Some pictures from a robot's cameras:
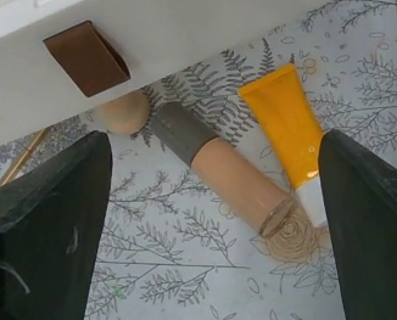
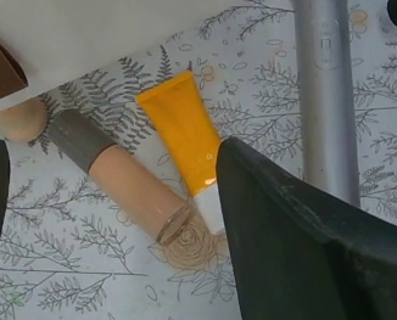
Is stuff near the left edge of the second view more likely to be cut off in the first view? No.
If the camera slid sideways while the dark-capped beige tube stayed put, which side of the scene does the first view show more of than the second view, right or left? Left.
